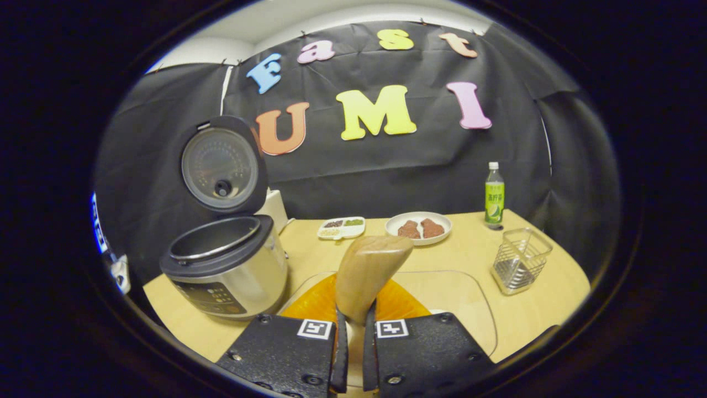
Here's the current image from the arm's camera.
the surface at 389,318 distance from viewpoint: 8 cm
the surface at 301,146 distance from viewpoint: 75 cm
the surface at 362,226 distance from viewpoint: 59 cm
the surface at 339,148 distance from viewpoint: 77 cm
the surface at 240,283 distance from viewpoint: 16 cm
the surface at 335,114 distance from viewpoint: 74 cm
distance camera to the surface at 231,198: 34 cm
